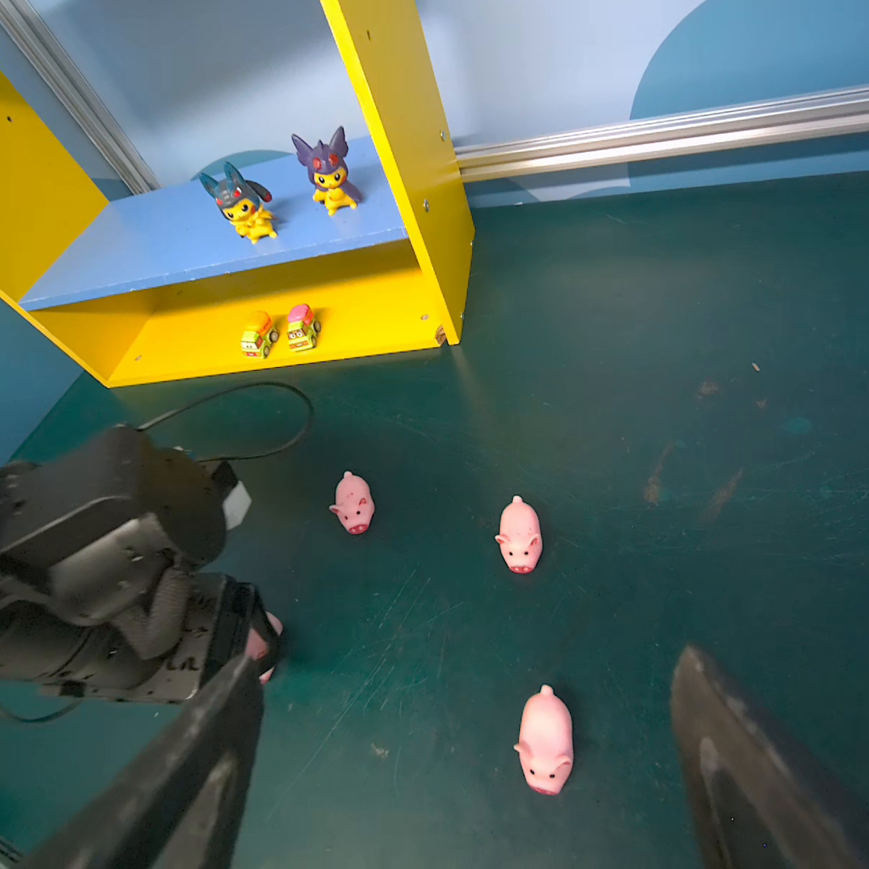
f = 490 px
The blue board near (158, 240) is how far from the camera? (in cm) Looks like 56.6 centimetres.
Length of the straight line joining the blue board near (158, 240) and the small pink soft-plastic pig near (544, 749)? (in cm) About 60.9 centimetres.
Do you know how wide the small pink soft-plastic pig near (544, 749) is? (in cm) It measures about 3.2 centimetres.
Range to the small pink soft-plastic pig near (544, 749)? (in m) Around 0.286 metres.
